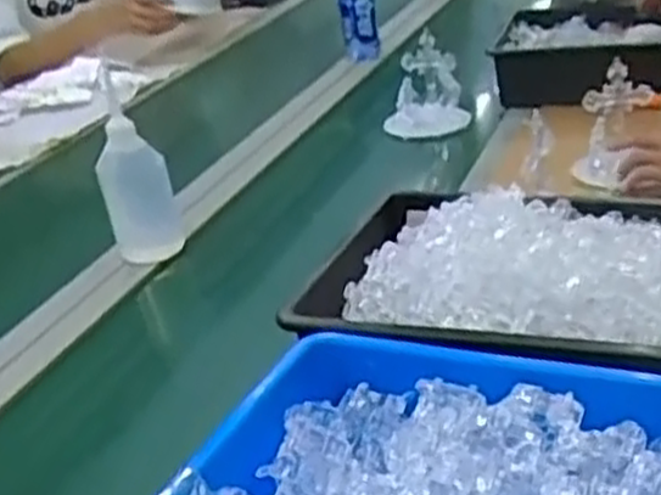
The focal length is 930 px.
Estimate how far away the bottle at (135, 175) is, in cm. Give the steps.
Endpoints: (101, 62), (160, 262)
Real size: about 24.2 cm
Apparent size = sqrt((160 - 101)^2 + (262 - 62)^2) = 209 px
Depth = focal length * real size / apparent size = 930 * 24.2 / 209 = 107.7 cm
